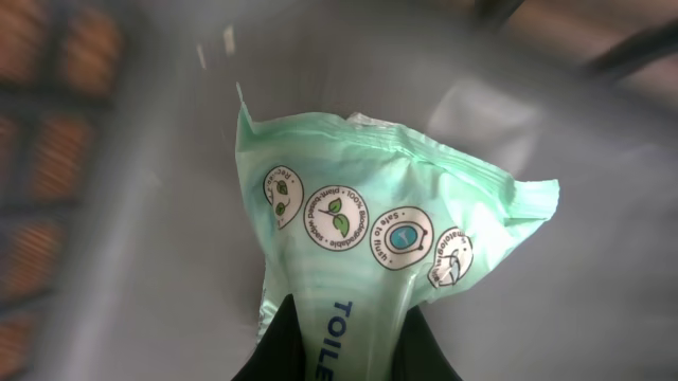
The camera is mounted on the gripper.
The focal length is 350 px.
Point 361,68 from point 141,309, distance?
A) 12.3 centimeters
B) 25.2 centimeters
A
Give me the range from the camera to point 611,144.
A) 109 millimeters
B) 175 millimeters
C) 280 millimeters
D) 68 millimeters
A
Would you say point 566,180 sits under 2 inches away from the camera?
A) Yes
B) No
B
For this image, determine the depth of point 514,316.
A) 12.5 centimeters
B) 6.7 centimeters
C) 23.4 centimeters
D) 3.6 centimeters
A
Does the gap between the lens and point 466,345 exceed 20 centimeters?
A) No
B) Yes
A
